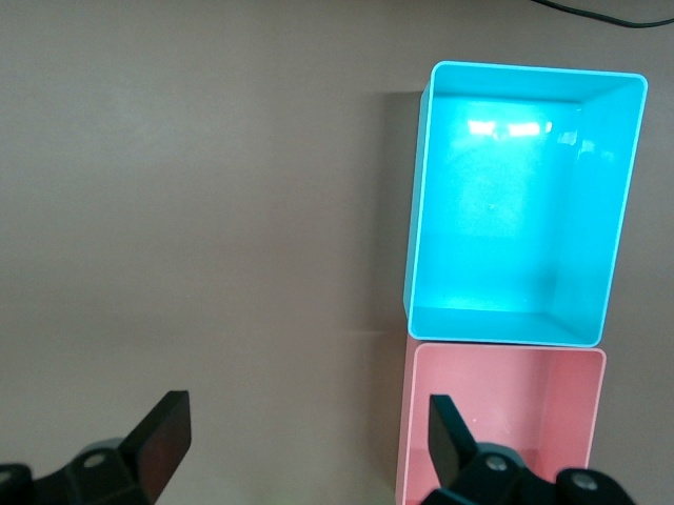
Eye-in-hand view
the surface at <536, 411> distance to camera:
24.5 inches
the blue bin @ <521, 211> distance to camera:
22.4 inches
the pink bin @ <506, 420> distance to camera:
24.6 inches
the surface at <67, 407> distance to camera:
24.4 inches
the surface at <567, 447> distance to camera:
22.1 inches
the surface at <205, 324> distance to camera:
23.5 inches
